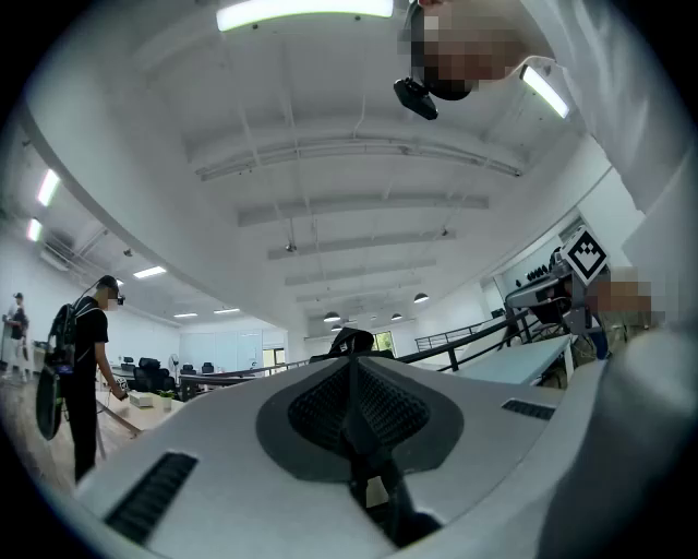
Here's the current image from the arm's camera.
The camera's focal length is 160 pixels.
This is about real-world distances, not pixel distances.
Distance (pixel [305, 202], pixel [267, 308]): 9.4 feet
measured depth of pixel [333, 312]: 16.2 feet
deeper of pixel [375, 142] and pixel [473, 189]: Pixel [473, 189]
